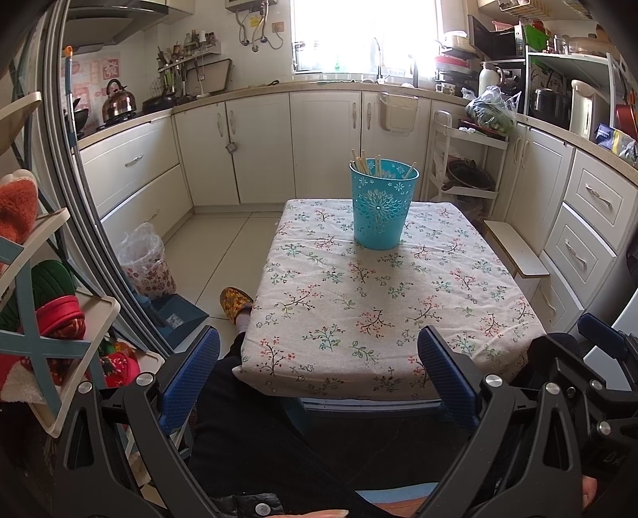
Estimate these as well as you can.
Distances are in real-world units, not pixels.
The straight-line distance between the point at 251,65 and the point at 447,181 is 156 centimetres.
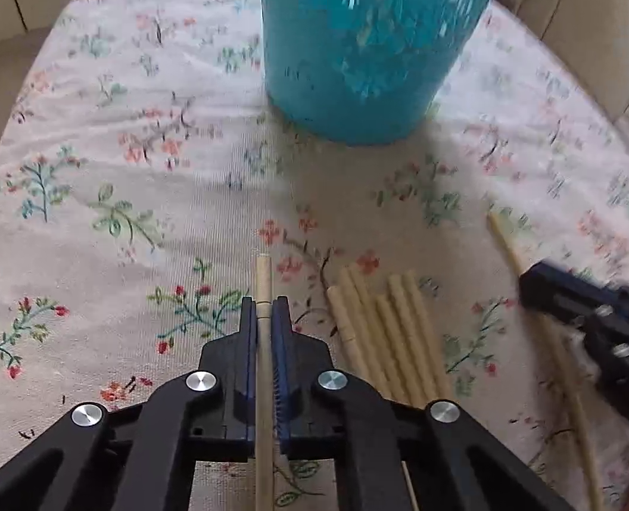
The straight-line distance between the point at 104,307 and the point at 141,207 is 5 centimetres.
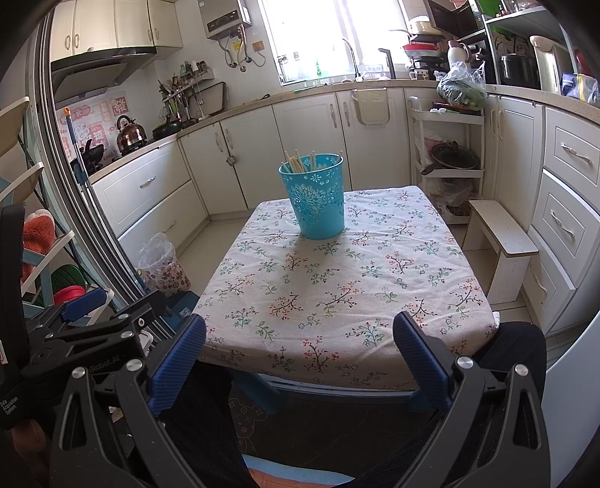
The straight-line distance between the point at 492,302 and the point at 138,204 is 183 centimetres.
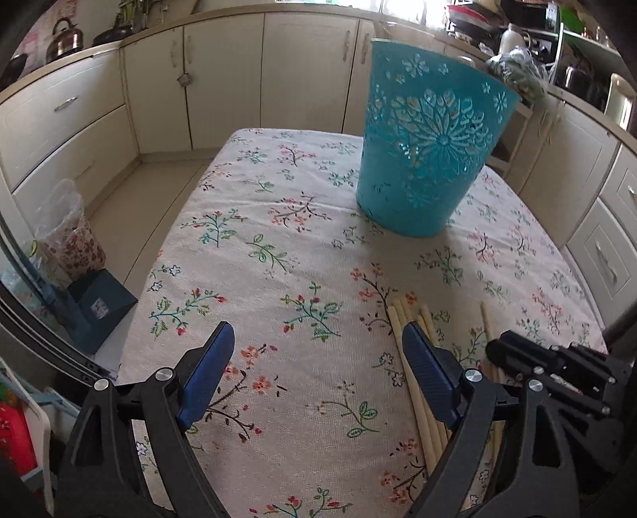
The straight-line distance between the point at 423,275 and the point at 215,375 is 17 centimetres.
